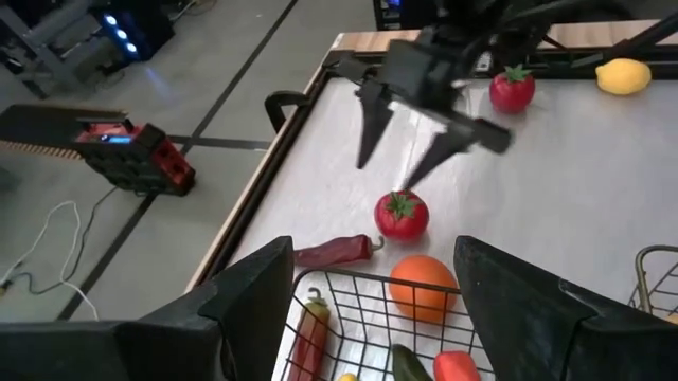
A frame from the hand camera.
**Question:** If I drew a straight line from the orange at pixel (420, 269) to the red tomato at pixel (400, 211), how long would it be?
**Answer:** 8.7 cm.

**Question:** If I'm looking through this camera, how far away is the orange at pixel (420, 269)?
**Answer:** 36.8 cm.

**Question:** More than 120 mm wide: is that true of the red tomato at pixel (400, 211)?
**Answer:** No.

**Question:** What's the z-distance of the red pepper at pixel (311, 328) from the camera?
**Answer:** 38.9 cm.

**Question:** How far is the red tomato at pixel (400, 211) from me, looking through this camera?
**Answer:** 43.1 cm.

